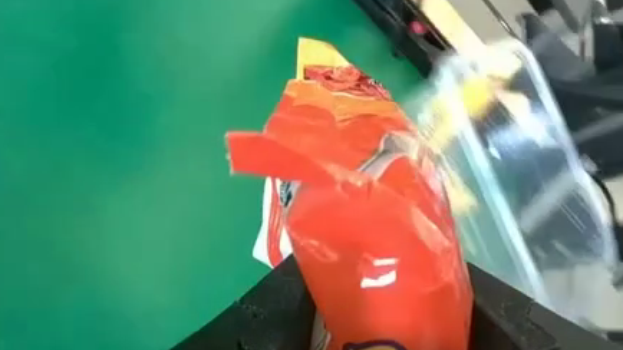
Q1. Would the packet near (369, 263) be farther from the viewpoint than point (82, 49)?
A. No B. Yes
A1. A.

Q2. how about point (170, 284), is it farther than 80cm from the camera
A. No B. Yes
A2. A.

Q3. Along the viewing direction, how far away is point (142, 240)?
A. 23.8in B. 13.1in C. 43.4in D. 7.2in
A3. B.

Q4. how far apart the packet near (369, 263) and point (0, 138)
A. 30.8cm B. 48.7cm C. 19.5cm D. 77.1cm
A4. A.

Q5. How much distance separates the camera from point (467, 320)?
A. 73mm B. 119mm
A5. A.

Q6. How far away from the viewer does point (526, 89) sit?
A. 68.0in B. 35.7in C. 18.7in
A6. C.

